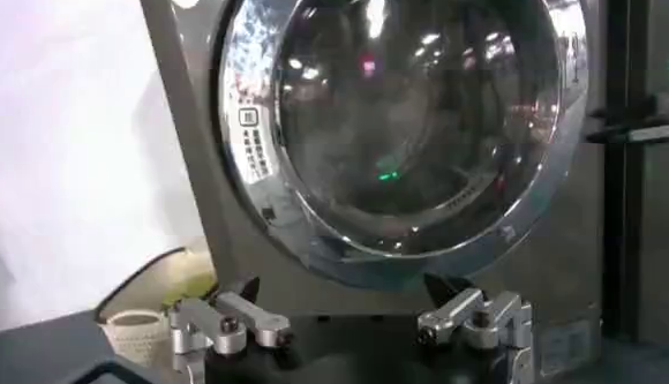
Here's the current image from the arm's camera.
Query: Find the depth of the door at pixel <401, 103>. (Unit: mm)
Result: 588 millimeters
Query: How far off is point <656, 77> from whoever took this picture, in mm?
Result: 614 millimeters
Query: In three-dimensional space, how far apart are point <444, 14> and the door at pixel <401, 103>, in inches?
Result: 5.5 inches
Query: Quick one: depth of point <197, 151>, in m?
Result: 0.542 meters
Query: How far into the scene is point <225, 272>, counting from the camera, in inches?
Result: 23.1 inches
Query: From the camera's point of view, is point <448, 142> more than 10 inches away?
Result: yep
